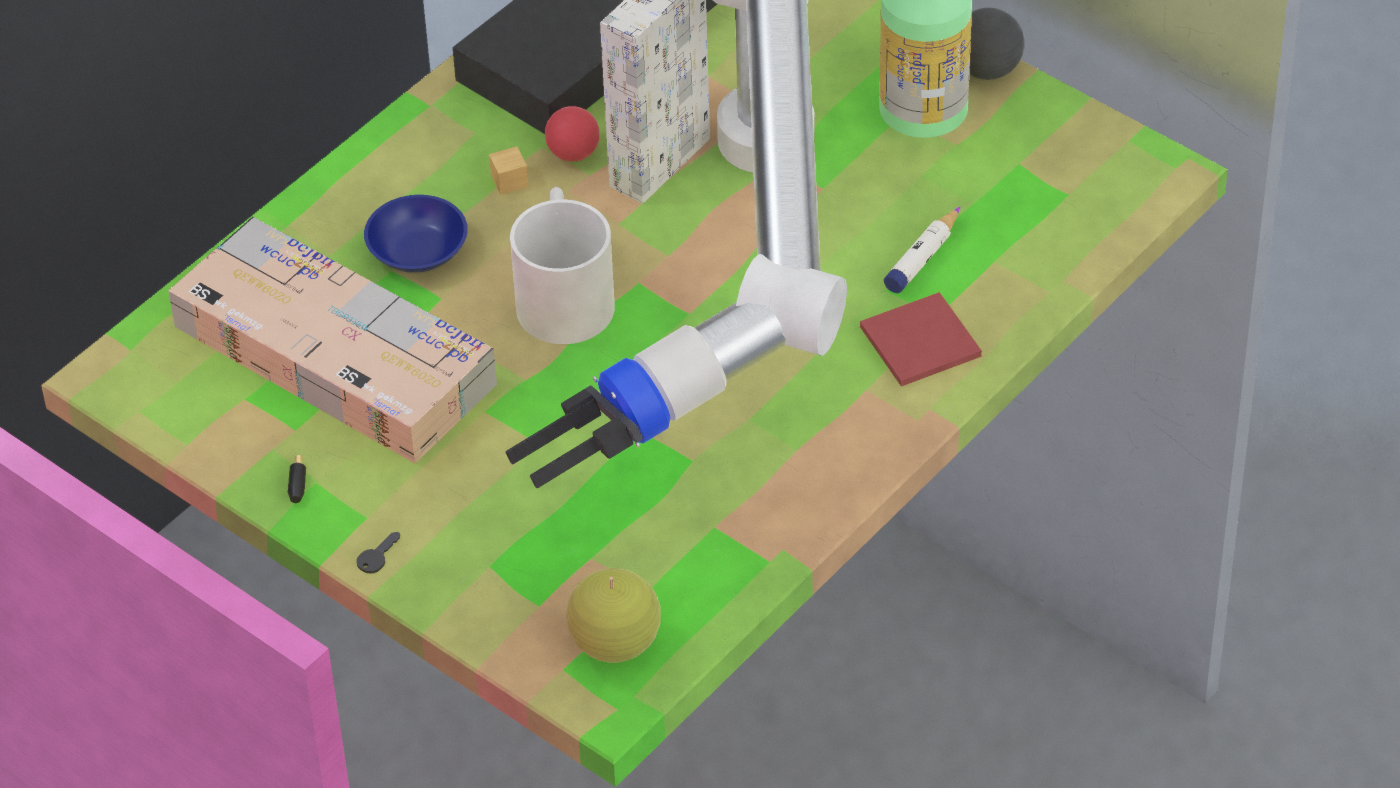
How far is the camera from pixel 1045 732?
3595 mm

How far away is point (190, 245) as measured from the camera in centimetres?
359.4

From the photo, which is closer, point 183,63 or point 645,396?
point 645,396

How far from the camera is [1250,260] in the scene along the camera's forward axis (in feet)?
10.447

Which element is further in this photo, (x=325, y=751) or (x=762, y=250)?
(x=762, y=250)

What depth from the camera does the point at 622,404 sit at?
8.987ft

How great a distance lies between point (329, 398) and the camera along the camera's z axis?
289.5cm

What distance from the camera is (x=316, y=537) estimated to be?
2.833 meters

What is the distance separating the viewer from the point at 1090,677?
3.636 m

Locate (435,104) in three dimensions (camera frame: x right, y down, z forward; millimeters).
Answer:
(-209, -229, 3130)

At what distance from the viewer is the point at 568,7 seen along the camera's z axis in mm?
3147

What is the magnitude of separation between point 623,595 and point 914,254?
422mm

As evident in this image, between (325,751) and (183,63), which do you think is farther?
(183,63)

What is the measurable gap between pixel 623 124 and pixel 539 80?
0.121 m

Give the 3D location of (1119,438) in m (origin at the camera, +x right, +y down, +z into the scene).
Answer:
(0.366, 0.039, 3.451)

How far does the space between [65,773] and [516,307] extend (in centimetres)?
54.0

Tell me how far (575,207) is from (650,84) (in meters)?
0.113
